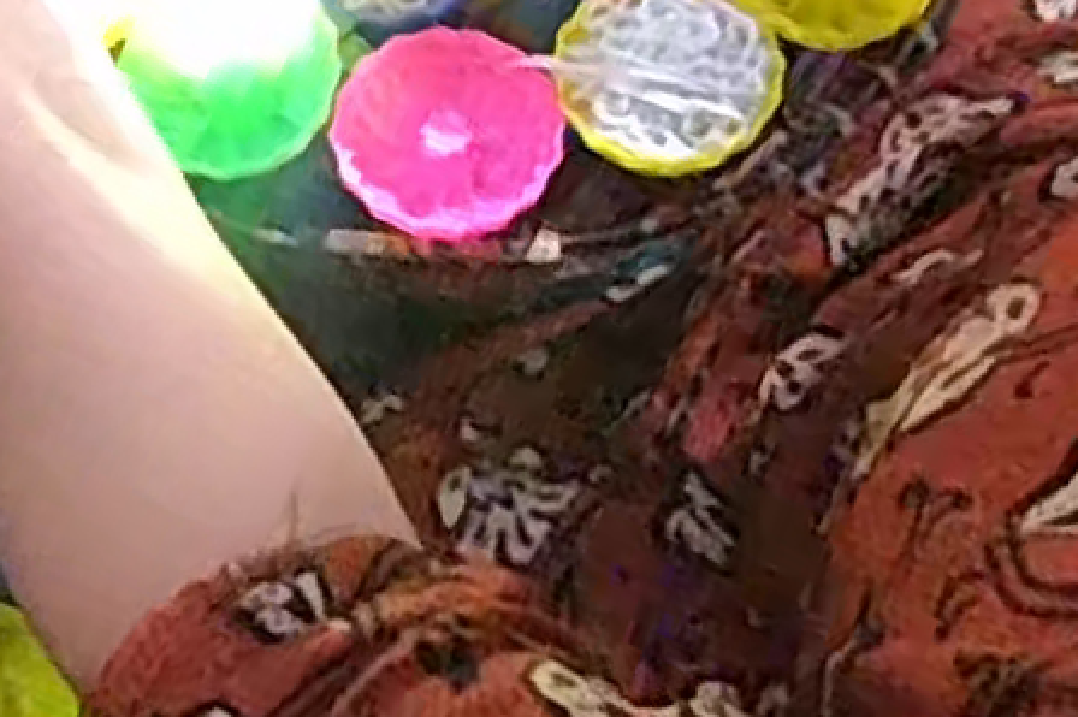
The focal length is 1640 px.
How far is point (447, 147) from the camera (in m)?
0.45
